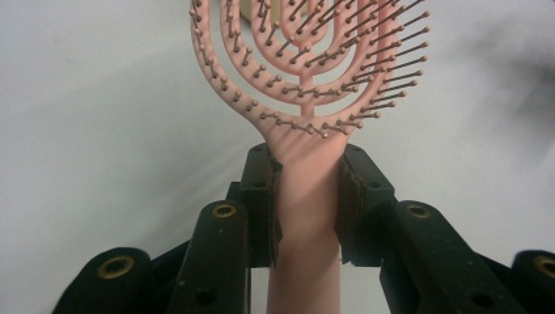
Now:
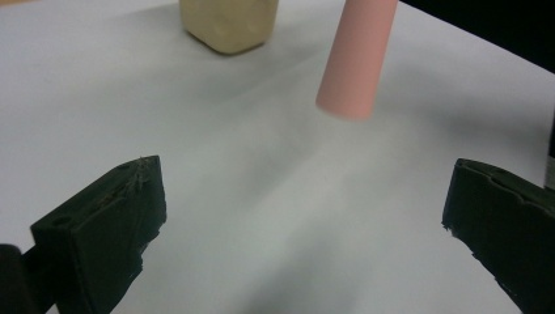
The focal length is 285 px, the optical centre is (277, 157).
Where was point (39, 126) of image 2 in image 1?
[65, 120]
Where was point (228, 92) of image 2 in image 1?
hidden
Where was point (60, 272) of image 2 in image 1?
on the gripper
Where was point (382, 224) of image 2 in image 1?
hidden
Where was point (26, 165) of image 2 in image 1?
[56, 168]
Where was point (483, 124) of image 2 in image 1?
[550, 127]
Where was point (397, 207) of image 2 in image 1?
hidden
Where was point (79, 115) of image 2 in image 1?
[104, 107]
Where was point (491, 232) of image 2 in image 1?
on the gripper
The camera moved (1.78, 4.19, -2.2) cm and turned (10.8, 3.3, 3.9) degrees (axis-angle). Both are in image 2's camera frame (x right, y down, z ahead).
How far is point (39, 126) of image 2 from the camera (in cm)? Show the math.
Match in image 1: (65, 120)
Lens distortion: small
Corrected for the turn = (65, 120) rotated by (-10.8, -3.3, -3.9) degrees = (39, 189)
Parallax in y = 189 - 126 = 63 px
Pixels from centre = 189 - 157 = 32 px
Depth = (focal length * move down - pixels from centre * move ahead) / parallax = (285 * 4.19 - 32 * (-2.2)) / 63 = (1194.15 - (-70.4)) / 63 = 1264.55 / 63 = 20.1 cm
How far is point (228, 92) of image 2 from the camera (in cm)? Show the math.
Match in image 1: hidden, so can't triangulate
Depth by eye: about 26.1 cm
